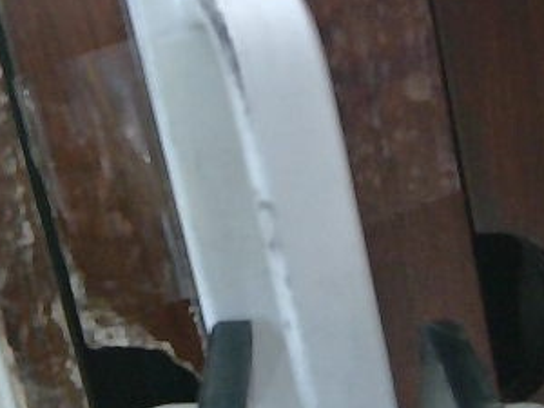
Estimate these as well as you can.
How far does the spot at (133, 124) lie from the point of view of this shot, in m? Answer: about 0.151 m
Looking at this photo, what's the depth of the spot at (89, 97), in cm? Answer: about 14.9 cm
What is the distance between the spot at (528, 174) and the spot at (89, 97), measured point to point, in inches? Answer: about 3.5 in
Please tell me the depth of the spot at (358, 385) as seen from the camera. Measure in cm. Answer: about 13.1 cm
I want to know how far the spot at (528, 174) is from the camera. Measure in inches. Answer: about 6.9 in
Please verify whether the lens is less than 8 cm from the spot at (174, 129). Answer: no
